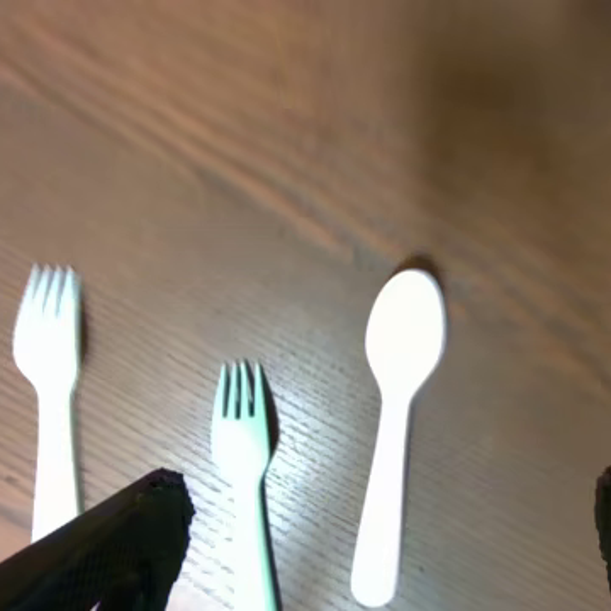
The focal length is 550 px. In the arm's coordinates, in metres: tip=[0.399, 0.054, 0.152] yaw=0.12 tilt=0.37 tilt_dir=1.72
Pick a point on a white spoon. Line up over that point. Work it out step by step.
White spoon: pixel (404, 336)
Where the gripper would land: (388, 356)
Error right in the picture ≈ 0.007 m
Error up in the picture ≈ 0.008 m
Picture right, in the arm's axes = (cos(yaw), sin(yaw)) = (cos(0.12), sin(0.12)) = (0.993, 0.120)
Picture up, in the arm's axes = (-sin(yaw), cos(yaw)) = (-0.120, 0.993)
Move = error right × picture right + error up × picture up = 0.007 × (0.993, 0.120) + 0.008 × (-0.120, 0.993) = (0.006, 0.009) m
Goal = tip + move = (0.399, 0.054) + (0.006, 0.009) = (0.405, 0.063) m
Length of the move = √(0.006² + 0.009²) = 0.011 m
Lined up already (within 0.02 m)? 0.011 < 0.02, so yes
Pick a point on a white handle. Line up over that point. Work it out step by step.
White handle: pixel (56, 481)
Where the gripper would land: (388, 356)
Error right in the picture ≈ -0.156 m
Error up in the picture ≈ -0.064 m
Picture right, in the arm's axes = (cos(yaw), sin(yaw)) = (cos(0.12), sin(0.12)) = (0.993, 0.120)
Picture up, in the arm's axes = (-sin(yaw), cos(yaw)) = (-0.120, 0.993)
Move = error right × picture right + error up × picture up = -0.156 × (0.993, 0.120) + (-0.064) × (-0.120, 0.993) = (-0.147, -0.082) m
Goal = tip + move = (0.399, 0.054) + (-0.147, -0.082) = (0.252, -0.028) m
Length of the move = √((-0.147)² + (-0.082)²) = 0.168 m
Lined up already (within 0.02 m)? 0.168 ≥ 0.02, so no
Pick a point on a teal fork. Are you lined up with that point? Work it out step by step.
Teal fork: pixel (238, 431)
Where the gripper would land: (388, 356)
Error right in the picture ≈ -0.067 m
Error up in the picture ≈ -0.035 m
Picture right, in the arm's axes = (cos(yaw), sin(yaw)) = (cos(0.12), sin(0.12)) = (0.993, 0.120)
Picture up, in the arm's axes = (-sin(yaw), cos(yaw)) = (-0.120, 0.993)
Move = error right × picture right + error up × picture up = -0.067 × (0.993, 0.120) + (-0.035) × (-0.120, 0.993) = (-0.062, -0.043) m
Goal = tip + move = (0.399, 0.054) + (-0.062, -0.043) = (0.337, 0.011) m
Length of the move = √((-0.062)² + (-0.043)²) = 0.075 m
Lined up (within 0.02 m)? 0.075 ≥ 0.02, so no
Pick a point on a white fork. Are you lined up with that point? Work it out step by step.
White fork: pixel (50, 313)
Where the gripper would land: (388, 356)
Error right in the picture ≈ -0.151 m
Error up in the picture ≈ 0.016 m
Picture right, in the arm's axes = (cos(yaw), sin(yaw)) = (cos(0.12), sin(0.12)) = (0.993, 0.120)
Picture up, in the arm's axes = (-sin(yaw), cos(yaw)) = (-0.120, 0.993)
Move = error right × picture right + error up × picture up = -0.151 × (0.993, 0.120) + 0.016 × (-0.120, 0.993) = (-0.152, -0.002) m
Goal = tip + move = (0.399, 0.054) + (-0.152, -0.002) = (0.247, 0.052) m
Length of the move = √((-0.152)² + (-0.002)²) = 0.152 m
Lined up (within 0.02 m)? 0.152 ≥ 0.02, so no
